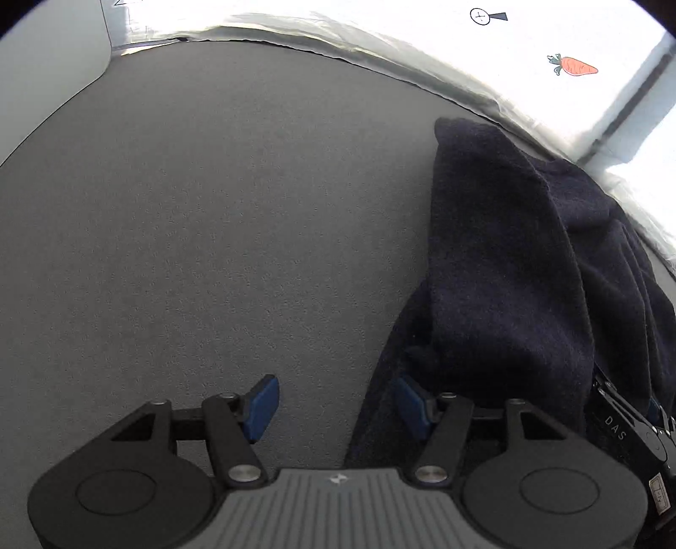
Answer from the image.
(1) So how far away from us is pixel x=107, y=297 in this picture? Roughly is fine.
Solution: 17 centimetres
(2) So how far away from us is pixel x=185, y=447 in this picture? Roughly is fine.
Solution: 15 centimetres
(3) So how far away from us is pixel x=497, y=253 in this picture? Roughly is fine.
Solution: 16 centimetres
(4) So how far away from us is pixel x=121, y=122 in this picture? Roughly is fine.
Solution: 24 centimetres
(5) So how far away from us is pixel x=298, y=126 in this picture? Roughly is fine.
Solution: 26 centimetres
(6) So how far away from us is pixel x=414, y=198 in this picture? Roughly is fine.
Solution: 25 centimetres
